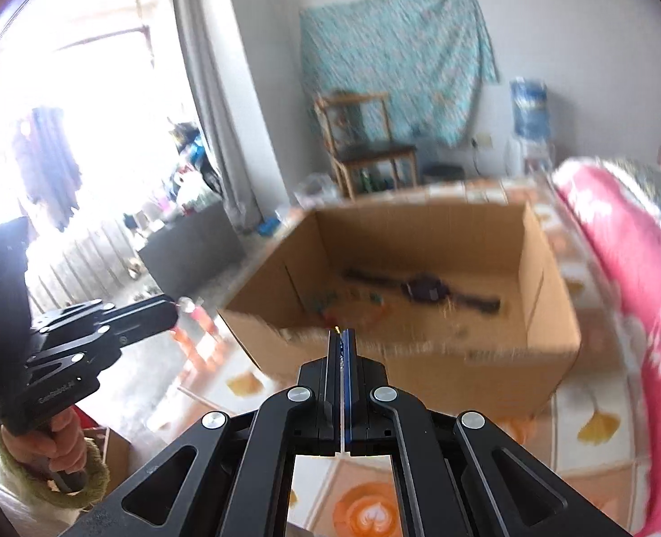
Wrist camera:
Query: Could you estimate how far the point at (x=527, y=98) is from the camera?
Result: about 100.0 centimeters
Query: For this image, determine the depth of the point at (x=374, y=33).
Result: about 124.4 centimeters
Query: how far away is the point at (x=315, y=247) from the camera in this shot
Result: about 35.6 centimeters
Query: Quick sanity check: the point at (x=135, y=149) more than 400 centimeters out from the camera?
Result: no
